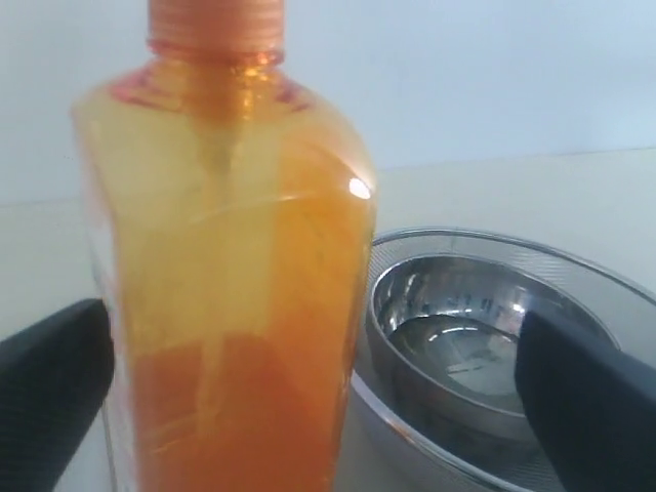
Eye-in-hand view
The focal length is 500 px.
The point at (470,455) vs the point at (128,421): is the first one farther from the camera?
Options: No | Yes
Yes

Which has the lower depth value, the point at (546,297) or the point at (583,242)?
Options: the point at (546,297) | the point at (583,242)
the point at (546,297)

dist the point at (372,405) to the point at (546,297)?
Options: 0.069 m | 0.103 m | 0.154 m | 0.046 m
0.154 m

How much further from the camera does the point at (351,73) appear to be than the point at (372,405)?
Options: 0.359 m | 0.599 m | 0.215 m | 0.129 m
0.359 m

